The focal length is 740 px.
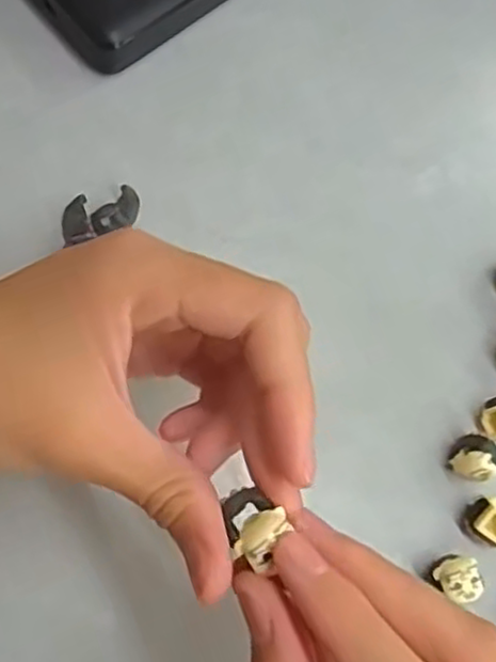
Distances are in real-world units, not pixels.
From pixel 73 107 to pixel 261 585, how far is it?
0.203 meters

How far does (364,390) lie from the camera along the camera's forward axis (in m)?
0.295

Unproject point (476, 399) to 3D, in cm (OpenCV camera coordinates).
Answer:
(8.4, 2.4, 29.7)

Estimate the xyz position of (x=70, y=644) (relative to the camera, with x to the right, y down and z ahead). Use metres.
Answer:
(-0.061, 0.105, 0.254)

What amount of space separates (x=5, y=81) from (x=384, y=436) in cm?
20.7

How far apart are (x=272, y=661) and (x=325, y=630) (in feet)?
0.059

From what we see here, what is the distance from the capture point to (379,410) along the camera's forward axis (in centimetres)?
29.2

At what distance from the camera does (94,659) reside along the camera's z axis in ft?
0.835

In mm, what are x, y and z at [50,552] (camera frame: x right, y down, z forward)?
(-69, 76, 255)

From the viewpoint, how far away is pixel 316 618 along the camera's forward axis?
0.173 m

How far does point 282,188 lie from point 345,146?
0.033 metres

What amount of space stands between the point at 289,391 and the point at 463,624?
65mm

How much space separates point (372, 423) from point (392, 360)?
27 mm

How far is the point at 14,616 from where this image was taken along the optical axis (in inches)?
9.83

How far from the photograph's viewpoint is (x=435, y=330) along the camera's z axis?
0.305 metres

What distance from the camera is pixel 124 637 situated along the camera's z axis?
0.257 m

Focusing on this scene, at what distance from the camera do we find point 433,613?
0.606 feet

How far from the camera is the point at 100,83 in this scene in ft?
0.974
